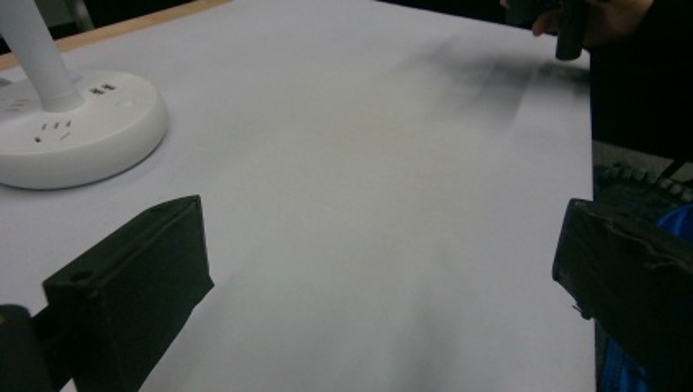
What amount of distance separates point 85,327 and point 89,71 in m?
0.292

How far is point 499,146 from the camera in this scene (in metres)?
0.285

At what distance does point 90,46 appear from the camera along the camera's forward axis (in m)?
0.381

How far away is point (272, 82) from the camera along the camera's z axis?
344 millimetres

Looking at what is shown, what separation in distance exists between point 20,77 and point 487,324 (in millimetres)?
430

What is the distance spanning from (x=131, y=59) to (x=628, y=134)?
134.3 cm

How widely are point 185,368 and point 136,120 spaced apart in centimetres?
16.4

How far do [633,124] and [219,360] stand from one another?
1362 millimetres

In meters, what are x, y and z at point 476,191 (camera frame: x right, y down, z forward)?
(0.088, -0.003, 0.242)

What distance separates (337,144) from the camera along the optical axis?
0.273 m

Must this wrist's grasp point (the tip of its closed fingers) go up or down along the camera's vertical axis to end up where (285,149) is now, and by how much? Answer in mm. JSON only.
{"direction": "up", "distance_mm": 42}

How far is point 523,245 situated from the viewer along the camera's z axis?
20.8 centimetres

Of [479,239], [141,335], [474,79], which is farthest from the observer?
[474,79]

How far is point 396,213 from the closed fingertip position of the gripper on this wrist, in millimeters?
111

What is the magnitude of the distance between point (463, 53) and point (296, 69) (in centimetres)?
20.8

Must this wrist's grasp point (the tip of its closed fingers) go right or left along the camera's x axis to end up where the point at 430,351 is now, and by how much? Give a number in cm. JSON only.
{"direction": "right", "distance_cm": 2.8}

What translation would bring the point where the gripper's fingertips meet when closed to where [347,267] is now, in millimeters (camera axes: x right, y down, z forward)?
(-9, 30, 76)

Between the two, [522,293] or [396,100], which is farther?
[396,100]

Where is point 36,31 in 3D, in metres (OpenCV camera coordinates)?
(-0.178, -0.095, 0.203)

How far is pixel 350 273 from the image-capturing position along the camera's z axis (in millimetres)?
186

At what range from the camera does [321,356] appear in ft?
0.504

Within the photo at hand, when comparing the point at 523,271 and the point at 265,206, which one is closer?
the point at 523,271

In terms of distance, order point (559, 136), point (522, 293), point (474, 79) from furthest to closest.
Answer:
point (474, 79) > point (559, 136) > point (522, 293)

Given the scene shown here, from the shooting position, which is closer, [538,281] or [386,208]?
[538,281]

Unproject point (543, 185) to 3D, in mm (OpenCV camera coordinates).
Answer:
(140, -8, 251)

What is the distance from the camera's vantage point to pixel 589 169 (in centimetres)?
27.0

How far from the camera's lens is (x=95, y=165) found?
0.711 feet
